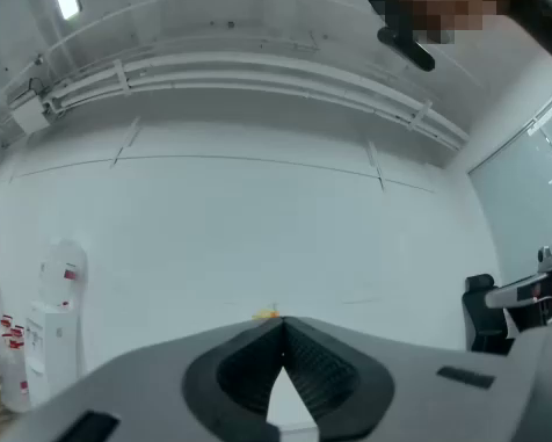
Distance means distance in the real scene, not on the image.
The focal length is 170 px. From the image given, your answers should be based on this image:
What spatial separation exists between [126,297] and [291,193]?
127.0cm

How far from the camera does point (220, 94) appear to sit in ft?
5.569

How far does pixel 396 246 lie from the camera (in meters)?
1.188

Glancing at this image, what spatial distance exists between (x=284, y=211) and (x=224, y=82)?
1.184 meters

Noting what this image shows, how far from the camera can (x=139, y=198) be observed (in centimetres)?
106.5

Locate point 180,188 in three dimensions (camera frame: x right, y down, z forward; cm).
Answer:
(-67.1, -23.5, 114.1)

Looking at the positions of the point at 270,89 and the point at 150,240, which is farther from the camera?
the point at 270,89

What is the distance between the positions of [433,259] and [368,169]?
39.27 inches

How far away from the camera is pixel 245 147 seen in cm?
137.5

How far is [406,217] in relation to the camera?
4.360 feet

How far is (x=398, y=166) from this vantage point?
5.284 feet

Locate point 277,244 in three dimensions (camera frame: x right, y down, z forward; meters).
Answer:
(0.010, 0.144, 1.074)

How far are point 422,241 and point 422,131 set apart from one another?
121.0cm

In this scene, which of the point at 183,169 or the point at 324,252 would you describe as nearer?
the point at 324,252

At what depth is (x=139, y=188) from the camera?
109.7cm

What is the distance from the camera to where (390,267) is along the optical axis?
1.108m
